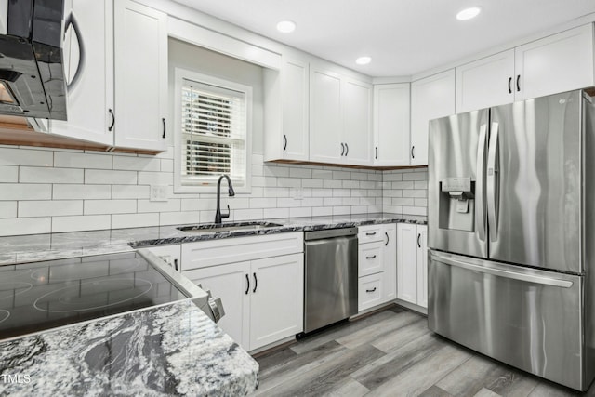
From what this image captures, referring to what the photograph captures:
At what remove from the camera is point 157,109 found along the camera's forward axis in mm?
2006

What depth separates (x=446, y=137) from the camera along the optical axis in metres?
2.33

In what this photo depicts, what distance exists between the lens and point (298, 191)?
305 cm

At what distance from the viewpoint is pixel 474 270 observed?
216 centimetres

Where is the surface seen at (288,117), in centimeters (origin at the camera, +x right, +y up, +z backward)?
(-8, 69, -267)

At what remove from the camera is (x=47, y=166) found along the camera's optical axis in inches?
73.7

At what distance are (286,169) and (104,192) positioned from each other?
4.97 feet

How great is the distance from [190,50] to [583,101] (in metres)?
2.60

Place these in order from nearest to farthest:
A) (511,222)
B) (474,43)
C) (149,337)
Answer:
(149,337) → (511,222) → (474,43)

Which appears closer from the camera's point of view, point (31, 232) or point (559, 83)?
point (31, 232)

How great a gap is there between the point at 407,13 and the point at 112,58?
6.37 feet

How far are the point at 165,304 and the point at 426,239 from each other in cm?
256

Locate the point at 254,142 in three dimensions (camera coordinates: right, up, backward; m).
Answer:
(-0.39, 0.50, -2.79)

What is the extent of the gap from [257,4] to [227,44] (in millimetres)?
376

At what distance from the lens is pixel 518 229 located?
1.94 m

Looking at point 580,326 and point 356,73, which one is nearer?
point 580,326

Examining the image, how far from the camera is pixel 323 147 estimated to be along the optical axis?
9.51 ft

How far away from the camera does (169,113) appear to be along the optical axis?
234 cm

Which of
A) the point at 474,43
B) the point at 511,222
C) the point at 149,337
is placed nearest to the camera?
the point at 149,337

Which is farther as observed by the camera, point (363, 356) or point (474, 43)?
point (474, 43)

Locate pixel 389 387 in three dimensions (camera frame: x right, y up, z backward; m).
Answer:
(0.54, -1.11, -1.83)

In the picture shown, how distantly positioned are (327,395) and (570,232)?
165 centimetres

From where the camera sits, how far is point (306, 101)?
277 centimetres
